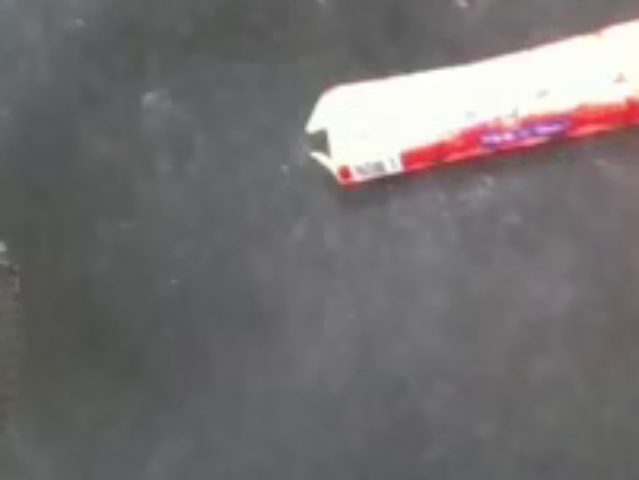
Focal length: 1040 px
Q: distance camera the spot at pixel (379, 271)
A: 345mm
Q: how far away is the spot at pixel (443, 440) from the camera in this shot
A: 317mm
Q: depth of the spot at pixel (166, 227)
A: 371mm
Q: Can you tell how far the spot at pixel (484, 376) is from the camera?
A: 322mm
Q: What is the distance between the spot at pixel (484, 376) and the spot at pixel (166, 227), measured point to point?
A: 126mm
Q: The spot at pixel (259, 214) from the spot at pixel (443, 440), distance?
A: 104mm
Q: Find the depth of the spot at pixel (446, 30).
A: 376mm
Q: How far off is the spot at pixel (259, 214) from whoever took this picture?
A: 364mm
